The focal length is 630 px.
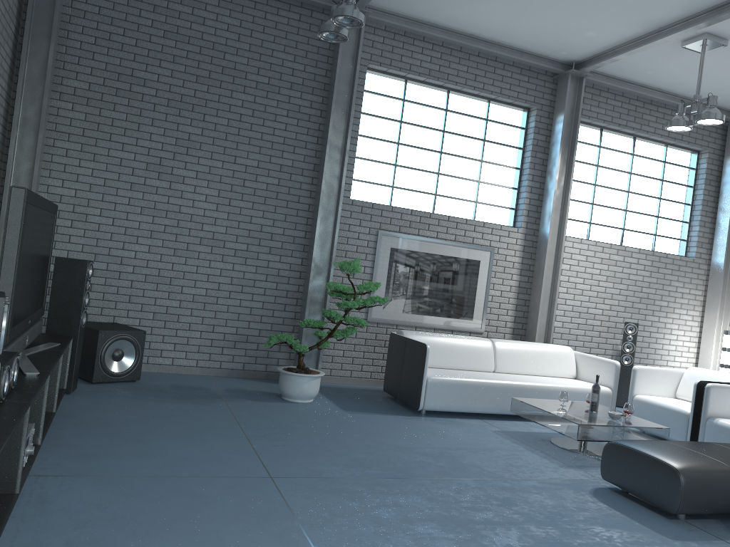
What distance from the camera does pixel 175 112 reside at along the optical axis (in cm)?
618

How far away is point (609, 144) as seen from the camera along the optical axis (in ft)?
27.1

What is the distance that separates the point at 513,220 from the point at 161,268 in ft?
13.7

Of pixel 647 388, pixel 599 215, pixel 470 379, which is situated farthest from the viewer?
pixel 599 215

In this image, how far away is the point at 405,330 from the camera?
646 centimetres

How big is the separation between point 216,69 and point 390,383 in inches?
141

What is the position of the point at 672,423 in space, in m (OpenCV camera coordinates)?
(2.80, 1.37, 5.76)

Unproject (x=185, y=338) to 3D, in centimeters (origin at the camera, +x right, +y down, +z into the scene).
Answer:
(-179, 65, 631)

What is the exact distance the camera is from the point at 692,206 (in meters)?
8.74

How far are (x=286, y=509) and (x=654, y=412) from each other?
4.21m

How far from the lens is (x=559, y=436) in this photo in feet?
18.4

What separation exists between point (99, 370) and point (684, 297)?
24.0 feet

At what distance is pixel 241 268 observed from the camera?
6467 mm

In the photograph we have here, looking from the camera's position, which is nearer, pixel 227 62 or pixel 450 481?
pixel 450 481

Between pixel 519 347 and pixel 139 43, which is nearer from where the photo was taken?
pixel 139 43

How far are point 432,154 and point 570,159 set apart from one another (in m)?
1.66

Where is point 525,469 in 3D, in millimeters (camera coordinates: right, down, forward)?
(1124, 1373, 4419)

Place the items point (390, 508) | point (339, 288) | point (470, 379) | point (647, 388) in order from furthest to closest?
1. point (647, 388)
2. point (470, 379)
3. point (339, 288)
4. point (390, 508)

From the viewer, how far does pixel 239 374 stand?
6.49 m

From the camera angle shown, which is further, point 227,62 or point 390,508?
point 227,62

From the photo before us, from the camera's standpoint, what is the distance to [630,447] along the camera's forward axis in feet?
13.3

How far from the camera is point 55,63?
5798 millimetres

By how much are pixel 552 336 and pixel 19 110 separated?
19.6ft
